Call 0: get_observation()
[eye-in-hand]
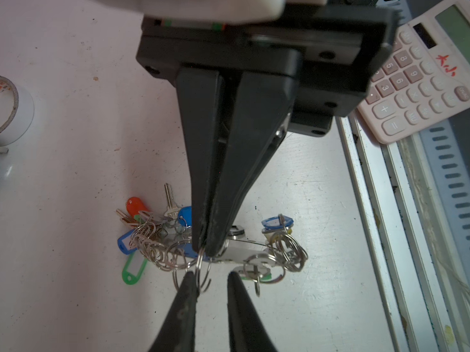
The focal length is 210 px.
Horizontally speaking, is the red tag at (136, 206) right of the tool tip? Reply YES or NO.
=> NO
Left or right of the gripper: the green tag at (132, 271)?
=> left
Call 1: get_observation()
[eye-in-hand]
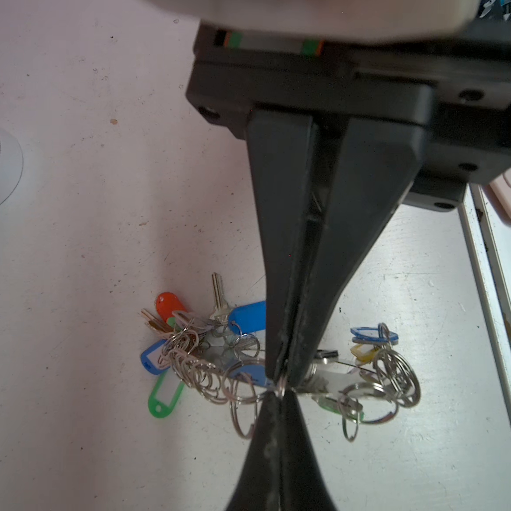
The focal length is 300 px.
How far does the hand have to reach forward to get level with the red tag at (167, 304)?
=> 15.2cm
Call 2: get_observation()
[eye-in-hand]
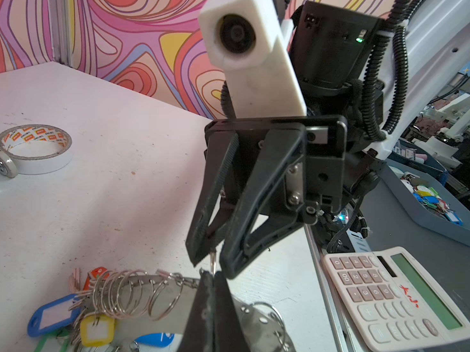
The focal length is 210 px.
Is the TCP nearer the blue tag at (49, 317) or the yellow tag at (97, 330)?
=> the yellow tag
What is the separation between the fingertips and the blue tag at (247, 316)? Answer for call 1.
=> 16.6cm
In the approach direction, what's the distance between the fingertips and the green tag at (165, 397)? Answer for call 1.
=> 10.8cm
